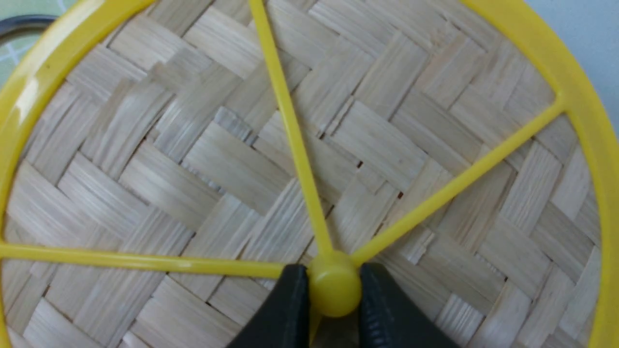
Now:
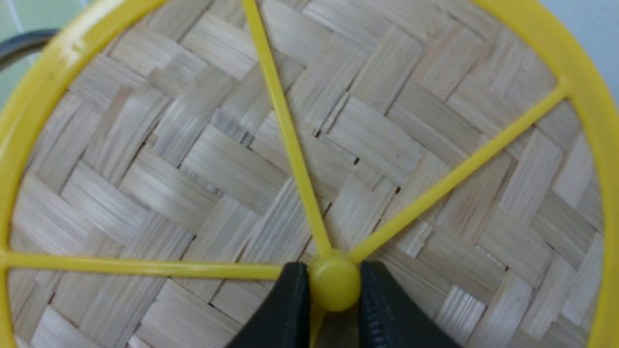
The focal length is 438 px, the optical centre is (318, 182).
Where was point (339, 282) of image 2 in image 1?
moved
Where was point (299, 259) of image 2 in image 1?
moved
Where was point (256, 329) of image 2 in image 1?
on the gripper
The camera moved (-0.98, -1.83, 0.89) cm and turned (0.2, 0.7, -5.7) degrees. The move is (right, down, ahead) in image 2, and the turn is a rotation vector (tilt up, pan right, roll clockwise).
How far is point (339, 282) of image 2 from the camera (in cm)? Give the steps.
In image 1: it moved, so can't triangulate
Depth by eye ≈ 10.6 cm
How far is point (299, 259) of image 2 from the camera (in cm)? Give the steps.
In image 1: it moved, so can't triangulate
Depth by eye ≈ 12.2 cm
